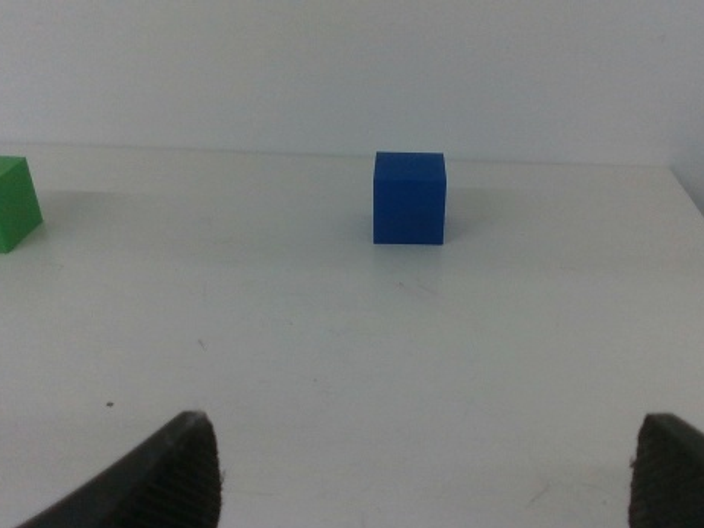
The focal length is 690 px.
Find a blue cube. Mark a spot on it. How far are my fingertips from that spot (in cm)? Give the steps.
Where the fingertips would meet: pixel (425, 464), depth ≈ 11.9 cm
Blue cube: pixel (409, 173), depth ≈ 47.7 cm
Ahead = object depth − fingertip depth = 47.7 − 11.9 = 35.8 cm
Right of the fingertips ≈ 1.1 cm
Down from the fingertips ≈ -10.5 cm
Distance = √(ahead² + right² + down²) = √(35.8² + 1.1² + (-10.5)²) = 37.3 cm
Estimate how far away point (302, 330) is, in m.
0.405
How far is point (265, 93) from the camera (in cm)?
62.5
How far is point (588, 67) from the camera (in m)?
0.594
